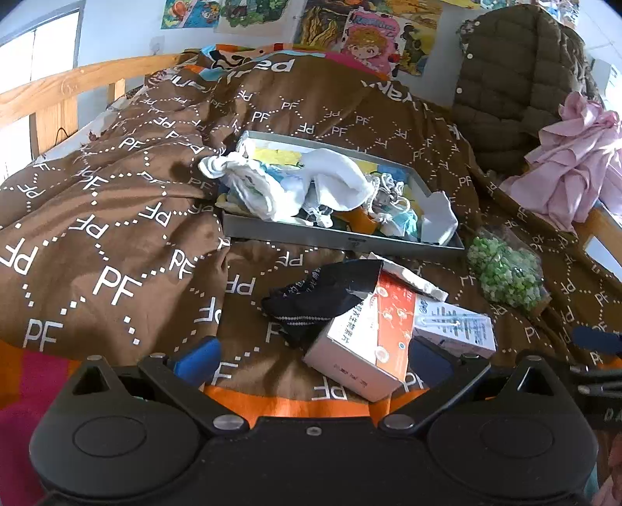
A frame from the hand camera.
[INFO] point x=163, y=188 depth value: 26.1 centimeters
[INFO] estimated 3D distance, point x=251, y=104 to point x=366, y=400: 56.3 centimeters
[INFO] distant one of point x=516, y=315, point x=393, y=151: point x=393, y=151
